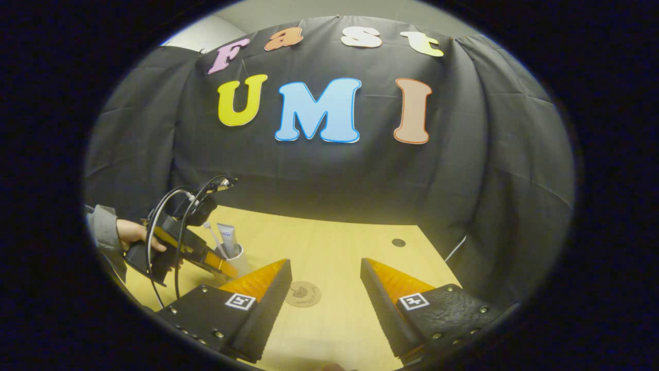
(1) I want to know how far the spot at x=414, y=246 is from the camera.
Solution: 0.520 meters
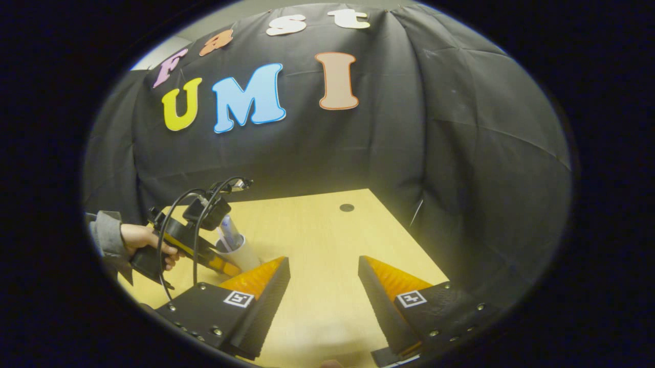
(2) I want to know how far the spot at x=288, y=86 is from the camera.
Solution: 0.522 meters
